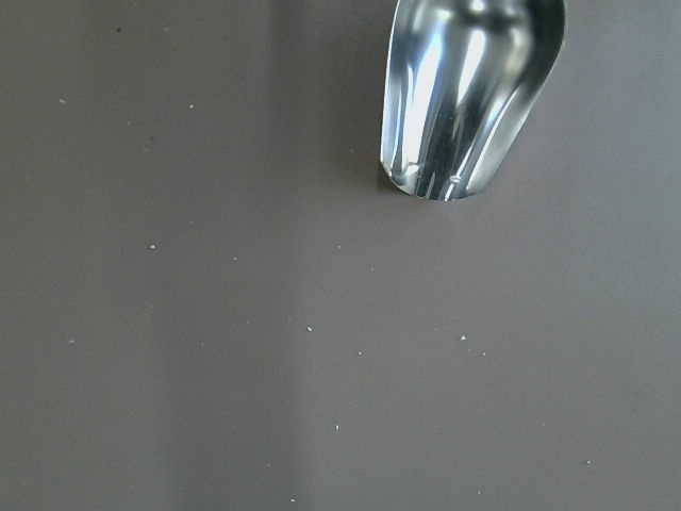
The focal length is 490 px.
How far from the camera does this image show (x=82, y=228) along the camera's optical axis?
326mm

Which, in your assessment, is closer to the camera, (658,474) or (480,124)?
(480,124)

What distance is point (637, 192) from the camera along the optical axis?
319 mm

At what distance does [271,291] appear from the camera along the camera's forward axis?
0.33 m

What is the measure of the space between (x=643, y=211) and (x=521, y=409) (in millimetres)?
152

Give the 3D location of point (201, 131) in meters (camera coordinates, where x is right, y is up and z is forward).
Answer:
(-0.091, 0.080, 0.321)

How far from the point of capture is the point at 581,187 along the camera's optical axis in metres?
0.32

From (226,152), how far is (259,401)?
16.7 cm

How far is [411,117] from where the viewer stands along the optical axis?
30.2 cm

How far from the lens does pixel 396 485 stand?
0.33m

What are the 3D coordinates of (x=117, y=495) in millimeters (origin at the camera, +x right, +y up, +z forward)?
(-154, -166, 337)

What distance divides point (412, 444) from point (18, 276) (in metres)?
0.29

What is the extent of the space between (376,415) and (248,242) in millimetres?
144

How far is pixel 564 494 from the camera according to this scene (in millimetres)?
332

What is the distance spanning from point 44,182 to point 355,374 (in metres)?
0.24

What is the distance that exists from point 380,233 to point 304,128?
8.4 centimetres

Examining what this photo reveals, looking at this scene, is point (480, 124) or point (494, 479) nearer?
point (480, 124)

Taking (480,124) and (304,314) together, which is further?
(304,314)

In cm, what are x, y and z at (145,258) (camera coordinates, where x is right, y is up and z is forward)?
(-13.0, -0.3, 32.7)

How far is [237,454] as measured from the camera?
33.4 centimetres

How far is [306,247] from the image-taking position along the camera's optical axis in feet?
1.06
